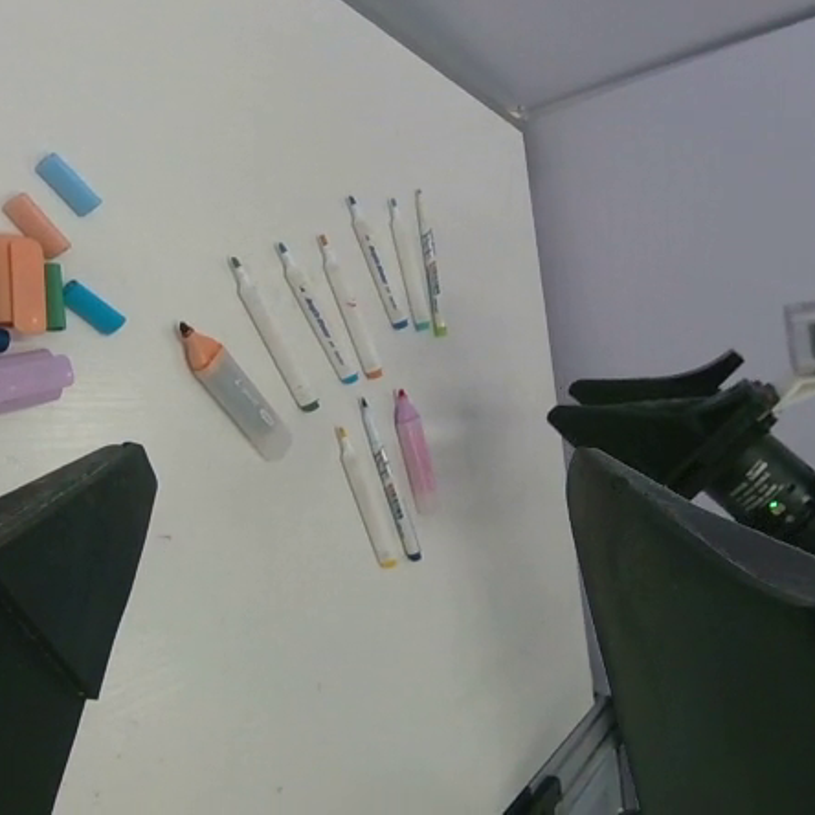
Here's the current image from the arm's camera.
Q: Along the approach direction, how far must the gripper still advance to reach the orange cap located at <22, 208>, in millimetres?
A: Looks like 177 mm.
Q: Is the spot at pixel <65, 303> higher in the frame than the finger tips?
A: Yes.
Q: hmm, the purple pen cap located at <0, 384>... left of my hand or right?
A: Left, judging by the image.
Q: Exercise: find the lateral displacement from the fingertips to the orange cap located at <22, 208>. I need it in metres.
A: Maybe 0.157 m to the left.
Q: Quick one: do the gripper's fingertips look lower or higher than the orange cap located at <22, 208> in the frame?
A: The gripper's fingertips are lower in the frame.
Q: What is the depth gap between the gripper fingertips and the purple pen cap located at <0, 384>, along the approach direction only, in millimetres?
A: It's 101 mm.
